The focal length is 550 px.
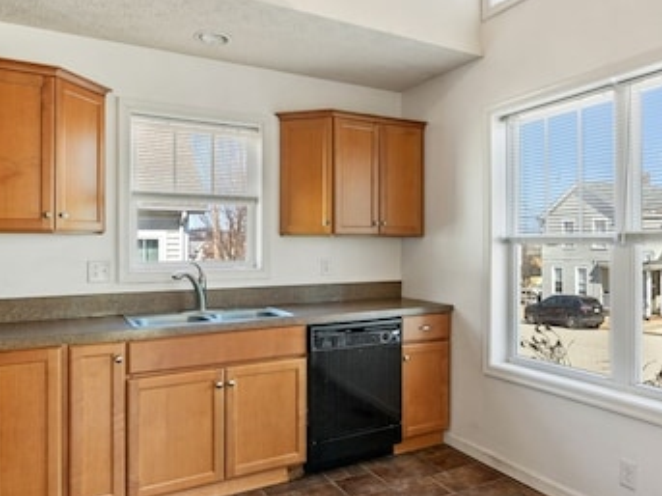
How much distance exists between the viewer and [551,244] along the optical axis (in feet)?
9.84

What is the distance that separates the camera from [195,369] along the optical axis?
9.64 ft

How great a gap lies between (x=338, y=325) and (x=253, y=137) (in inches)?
56.2

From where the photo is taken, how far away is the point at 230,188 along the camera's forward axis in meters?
3.77

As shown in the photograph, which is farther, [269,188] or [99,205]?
[269,188]

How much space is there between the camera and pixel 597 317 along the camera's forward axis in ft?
8.93

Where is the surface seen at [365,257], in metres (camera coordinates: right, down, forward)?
(0.28, 0.08, 4.14)

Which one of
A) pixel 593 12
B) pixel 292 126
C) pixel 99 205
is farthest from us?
pixel 292 126

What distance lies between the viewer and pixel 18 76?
286cm

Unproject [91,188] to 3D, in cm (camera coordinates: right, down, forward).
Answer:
(-123, -31, 311)

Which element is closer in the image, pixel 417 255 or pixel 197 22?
pixel 197 22

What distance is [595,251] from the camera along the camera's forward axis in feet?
8.95

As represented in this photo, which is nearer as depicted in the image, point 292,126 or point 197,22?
point 197,22

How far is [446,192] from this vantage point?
3705mm

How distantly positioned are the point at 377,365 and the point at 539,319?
1.02 m

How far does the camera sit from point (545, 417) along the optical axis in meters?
2.86

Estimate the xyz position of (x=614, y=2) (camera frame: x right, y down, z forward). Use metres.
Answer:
(1.34, -1.15, 2.48)

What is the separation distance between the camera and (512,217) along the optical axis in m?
3.27

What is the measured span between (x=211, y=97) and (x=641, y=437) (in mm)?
3113

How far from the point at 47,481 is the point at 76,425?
0.26 m

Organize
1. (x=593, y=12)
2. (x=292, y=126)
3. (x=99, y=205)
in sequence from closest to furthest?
(x=593, y=12), (x=99, y=205), (x=292, y=126)

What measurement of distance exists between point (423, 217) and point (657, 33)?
1.95 metres

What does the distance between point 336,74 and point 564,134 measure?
166cm
